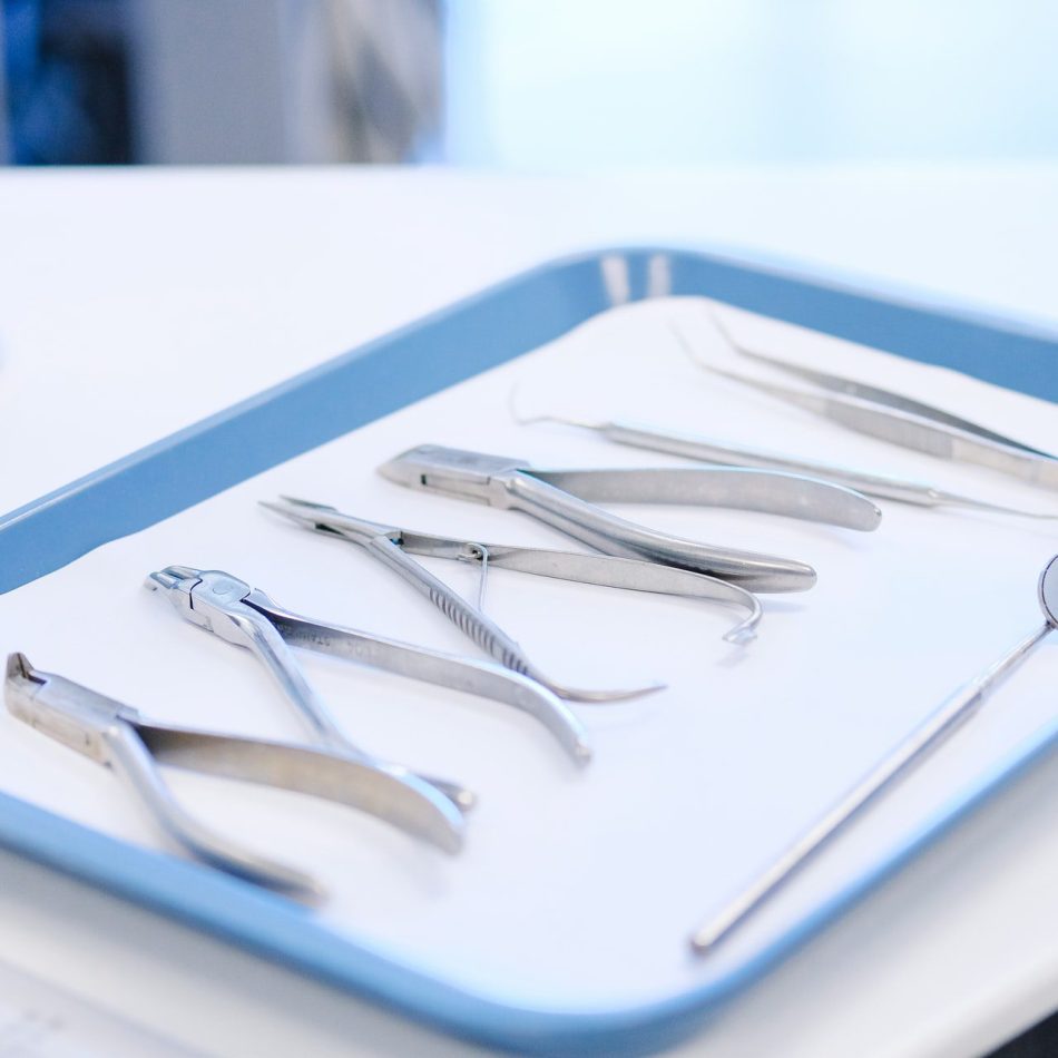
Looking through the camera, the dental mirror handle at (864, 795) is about 55cm away.
